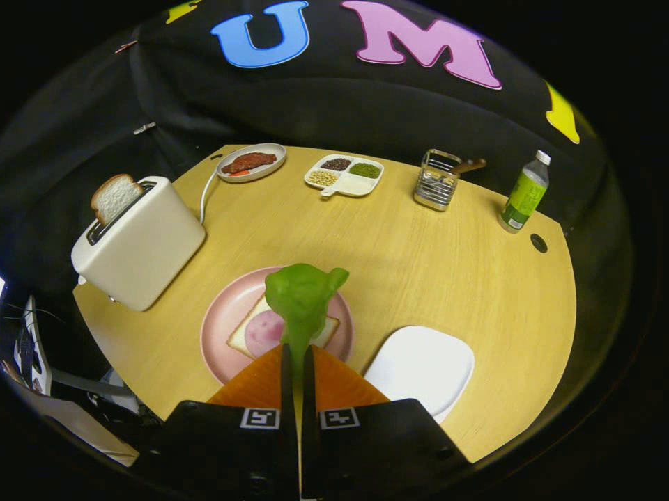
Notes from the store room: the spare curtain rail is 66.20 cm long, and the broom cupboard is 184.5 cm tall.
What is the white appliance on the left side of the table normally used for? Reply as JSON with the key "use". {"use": "toasting slices of bread"}
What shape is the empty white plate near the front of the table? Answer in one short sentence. It is a square with rounded corners.
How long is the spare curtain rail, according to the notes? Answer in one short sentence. The spare curtain rail is 66.20 cm long.
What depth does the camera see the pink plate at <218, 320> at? 10.7 inches.
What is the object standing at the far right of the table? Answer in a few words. A bottle with a green label
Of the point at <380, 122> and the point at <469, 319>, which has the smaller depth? The point at <469, 319>.
